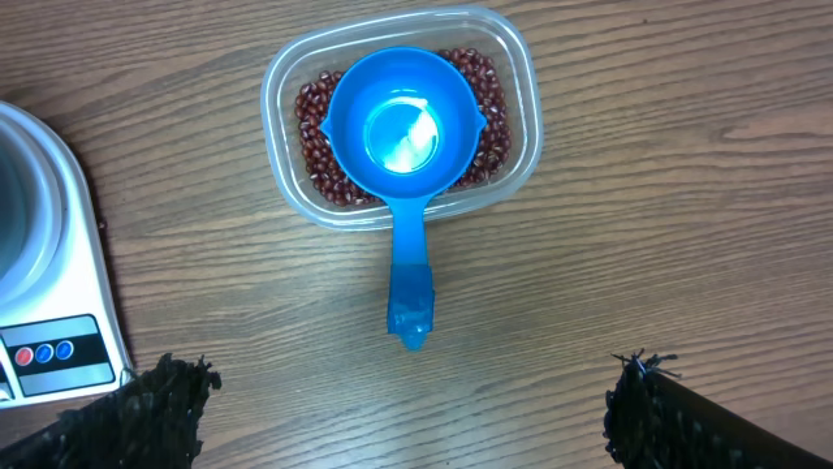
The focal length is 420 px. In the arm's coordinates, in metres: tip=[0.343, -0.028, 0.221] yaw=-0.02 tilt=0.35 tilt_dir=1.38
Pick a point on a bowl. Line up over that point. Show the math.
Bowl: pixel (458, 26)
Spot straight below the gripper: (398, 271)
Gap right in the picture ≈ 0.034 m
Gap up in the picture ≈ 0.140 m
Picture right, in the arm's axes = (cos(yaw), sin(yaw)) = (cos(-0.02), sin(-0.02)) = (1.000, -0.020)
Picture up, in the arm's axes = (-sin(yaw), cos(yaw)) = (0.020, 1.000)
Move = gap right × picture right + gap up × picture up = 0.034 × (1.000, -0.020) + 0.140 × (0.020, 1.000) = (0.037, 0.139) m
Target = tip + move = (0.343, -0.028) + (0.037, 0.139) = (0.380, 0.111) m
Distance to move = √(0.037² + 0.139²) = 0.144 m
Lined up to begin with (within 0.02 m)? 0.144 ≥ 0.02, so no
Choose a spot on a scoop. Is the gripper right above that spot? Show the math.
Scoop: pixel (404, 124)
Spot straight below the gripper: (398, 271)
Gap right in the picture ≈ 0.004 m
Gap up in the picture ≈ 0.089 m
Picture right, in the arm's axes = (cos(yaw), sin(yaw)) = (cos(-0.02), sin(-0.02)) = (1.000, -0.020)
Picture up, in the arm's axes = (-sin(yaw), cos(yaw)) = (0.020, 1.000)
Move = gap right × picture right + gap up × picture up = 0.004 × (1.000, -0.020) + 0.089 × (0.020, 1.000) = (0.006, 0.089) m
Target = tip + move = (0.343, -0.028) + (0.006, 0.089) = (0.349, 0.061) m
Distance to move = √(0.006² + 0.089²) = 0.089 m
Lined up (within 0.02 m)? 0.089 ≥ 0.02, so no
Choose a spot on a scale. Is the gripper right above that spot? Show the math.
Scale: pixel (65, 360)
Spot straight below the gripper: (398, 271)
Gap right in the picture ≈ -0.238 m
Gap up in the picture ≈ -0.077 m
Picture right, in the arm's axes = (cos(yaw), sin(yaw)) = (cos(-0.02), sin(-0.02)) = (1.000, -0.020)
Picture up, in the arm's axes = (-sin(yaw), cos(yaw)) = (0.020, 1.000)
Move = gap right × picture right + gap up × picture up = -0.238 × (1.000, -0.020) + (-0.077) × (0.020, 1.000) = (-0.240, -0.072) m
Target = tip + move = (0.343, -0.028) + (-0.240, -0.072) = (0.103, -0.100) m
Distance to move = √((-0.240)² + (-0.072)²) = 0.251 m
Lined up (within 0.02 m)? 0.251 ≥ 0.02, so no
